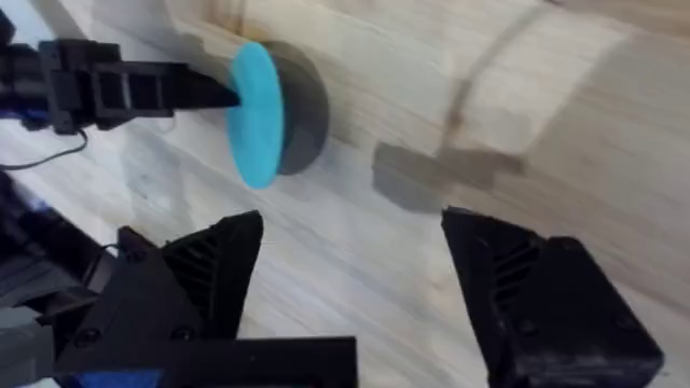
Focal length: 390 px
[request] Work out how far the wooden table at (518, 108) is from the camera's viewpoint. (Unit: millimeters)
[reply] Roughly 247 millimeters
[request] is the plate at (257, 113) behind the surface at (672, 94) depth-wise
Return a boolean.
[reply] True
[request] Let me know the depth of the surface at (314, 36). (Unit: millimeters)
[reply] Roughly 299 millimeters
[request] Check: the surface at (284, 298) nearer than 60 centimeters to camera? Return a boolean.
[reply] True
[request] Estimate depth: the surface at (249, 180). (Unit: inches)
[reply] Roughly 13.4 inches
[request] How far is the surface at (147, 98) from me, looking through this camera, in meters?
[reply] Roughly 0.289 meters
